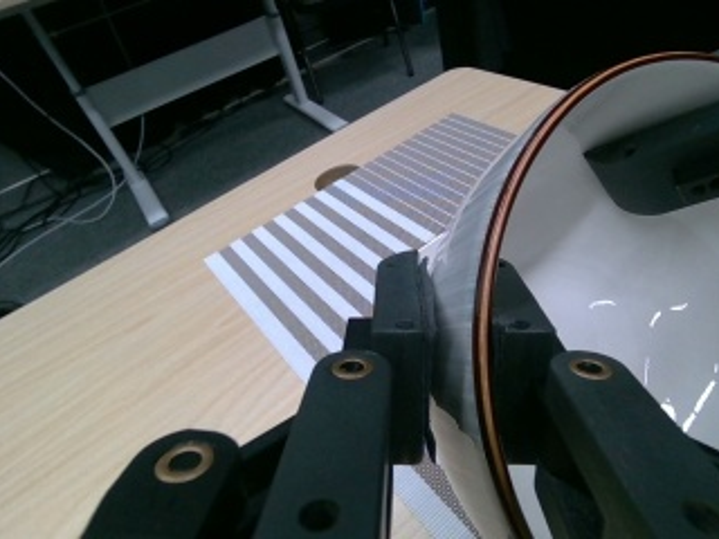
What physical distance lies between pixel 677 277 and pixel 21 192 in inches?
92.57

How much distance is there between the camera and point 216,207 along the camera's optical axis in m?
0.497

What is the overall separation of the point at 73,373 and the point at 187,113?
2.034 metres

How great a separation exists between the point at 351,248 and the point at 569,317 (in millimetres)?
259

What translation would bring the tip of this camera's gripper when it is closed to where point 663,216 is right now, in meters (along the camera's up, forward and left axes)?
(0.023, 0.027, -0.072)

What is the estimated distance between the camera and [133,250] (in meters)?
0.476

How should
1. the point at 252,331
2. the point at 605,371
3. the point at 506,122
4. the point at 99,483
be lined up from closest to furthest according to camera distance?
the point at 605,371
the point at 99,483
the point at 252,331
the point at 506,122

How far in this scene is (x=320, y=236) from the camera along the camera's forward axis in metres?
0.421

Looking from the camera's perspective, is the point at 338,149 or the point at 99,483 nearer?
the point at 99,483

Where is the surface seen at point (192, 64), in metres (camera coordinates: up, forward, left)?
(0.753, 1.834, 0.608)

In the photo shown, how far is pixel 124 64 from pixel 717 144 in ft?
6.683

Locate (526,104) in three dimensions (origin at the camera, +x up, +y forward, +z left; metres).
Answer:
(0.175, 0.502, -0.178)

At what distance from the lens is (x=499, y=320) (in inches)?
2.95

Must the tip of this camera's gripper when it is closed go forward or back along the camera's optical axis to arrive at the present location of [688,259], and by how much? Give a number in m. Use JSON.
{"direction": "forward", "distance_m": 0.036}

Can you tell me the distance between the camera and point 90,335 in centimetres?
40.1

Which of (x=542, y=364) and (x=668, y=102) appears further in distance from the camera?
(x=668, y=102)

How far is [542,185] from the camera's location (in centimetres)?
11.8

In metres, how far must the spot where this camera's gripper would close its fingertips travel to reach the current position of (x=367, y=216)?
0.318

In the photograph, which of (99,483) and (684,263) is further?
(99,483)

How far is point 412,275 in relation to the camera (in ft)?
0.323

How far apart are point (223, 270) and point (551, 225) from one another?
0.333 meters

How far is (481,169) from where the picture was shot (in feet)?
1.423

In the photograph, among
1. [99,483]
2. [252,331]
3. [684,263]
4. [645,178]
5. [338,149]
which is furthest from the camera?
[338,149]

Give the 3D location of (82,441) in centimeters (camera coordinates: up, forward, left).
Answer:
(-11.0, 32.5, 17.6)

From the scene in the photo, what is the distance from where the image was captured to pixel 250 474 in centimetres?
6.3

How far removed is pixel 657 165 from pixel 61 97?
80.41 inches

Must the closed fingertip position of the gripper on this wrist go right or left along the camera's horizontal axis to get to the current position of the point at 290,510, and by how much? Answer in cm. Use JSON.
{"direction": "left", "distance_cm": 2.6}
